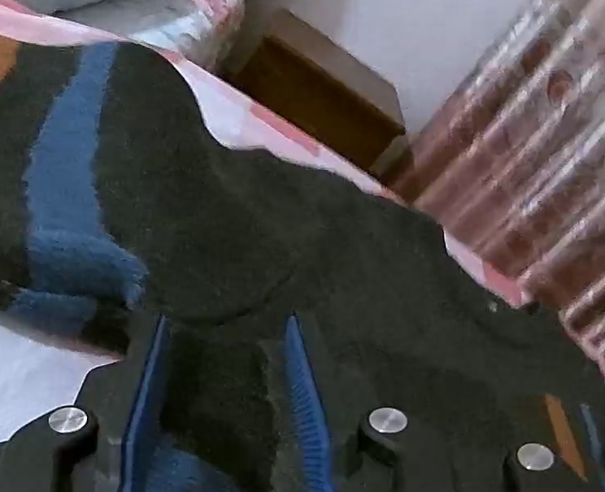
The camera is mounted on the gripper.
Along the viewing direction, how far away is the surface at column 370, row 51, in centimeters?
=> That's 156.6 centimeters.
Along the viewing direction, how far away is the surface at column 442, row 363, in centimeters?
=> That's 25.5 centimeters.
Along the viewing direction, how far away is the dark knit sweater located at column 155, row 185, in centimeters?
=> That's 19.0 centimeters.
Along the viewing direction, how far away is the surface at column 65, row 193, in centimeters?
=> That's 16.4 centimeters.
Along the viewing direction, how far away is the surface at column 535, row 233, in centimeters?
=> That's 94.3 centimeters.
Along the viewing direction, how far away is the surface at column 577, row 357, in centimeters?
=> That's 37.5 centimeters.
